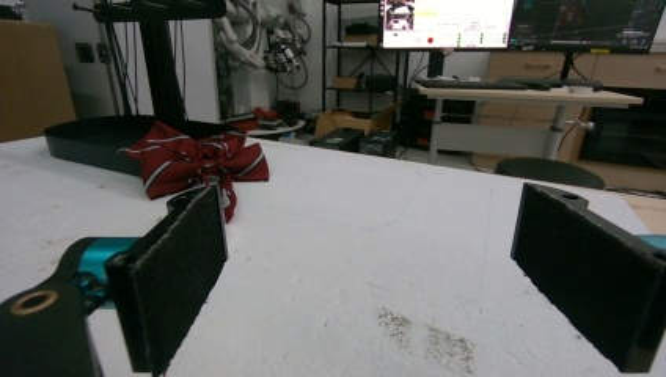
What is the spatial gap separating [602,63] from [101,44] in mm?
2629

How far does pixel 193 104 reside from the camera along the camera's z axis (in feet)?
7.865

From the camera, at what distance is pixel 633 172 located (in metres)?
1.998

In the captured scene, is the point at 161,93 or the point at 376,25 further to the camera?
the point at 376,25

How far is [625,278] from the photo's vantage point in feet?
0.206

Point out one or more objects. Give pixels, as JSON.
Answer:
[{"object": "black oval tray", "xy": [87, 142]}]

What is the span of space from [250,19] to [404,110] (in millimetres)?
1570

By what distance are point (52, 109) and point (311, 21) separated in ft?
7.881

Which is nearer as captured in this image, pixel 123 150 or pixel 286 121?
pixel 123 150

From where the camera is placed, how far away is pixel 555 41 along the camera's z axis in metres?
1.555

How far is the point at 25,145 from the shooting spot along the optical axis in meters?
0.501

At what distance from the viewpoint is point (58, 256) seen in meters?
0.234

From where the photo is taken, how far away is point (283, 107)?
3.457 metres

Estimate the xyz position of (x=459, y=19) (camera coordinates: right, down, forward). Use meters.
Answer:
(0.597, -0.793, 1.600)

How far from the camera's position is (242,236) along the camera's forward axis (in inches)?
10.47

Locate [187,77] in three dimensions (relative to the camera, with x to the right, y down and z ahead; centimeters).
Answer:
(-98.6, -74.9, 231.2)

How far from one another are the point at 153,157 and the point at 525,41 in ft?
5.891

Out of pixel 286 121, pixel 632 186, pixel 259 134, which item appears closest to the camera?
pixel 632 186
